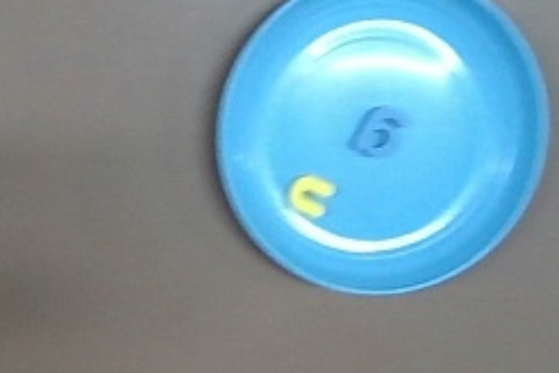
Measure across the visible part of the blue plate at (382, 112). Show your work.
Actual size ≈ 19.8 cm
Opposite edges: (219, 130), (548, 130)
Apparent size = 548 − 219 = 329 px
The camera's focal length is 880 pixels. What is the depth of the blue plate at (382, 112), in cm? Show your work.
Depth = focal length × actual size / apparent size = 880 × 19.8 / 329 = 53.0 cm
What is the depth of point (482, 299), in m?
0.57
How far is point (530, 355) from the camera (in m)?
0.58
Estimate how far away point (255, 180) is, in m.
0.55
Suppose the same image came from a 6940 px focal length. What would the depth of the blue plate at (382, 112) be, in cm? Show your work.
Depth = focal length × actual size / apparent size = 6940 × 19.8 / 329 = 417.7 cm
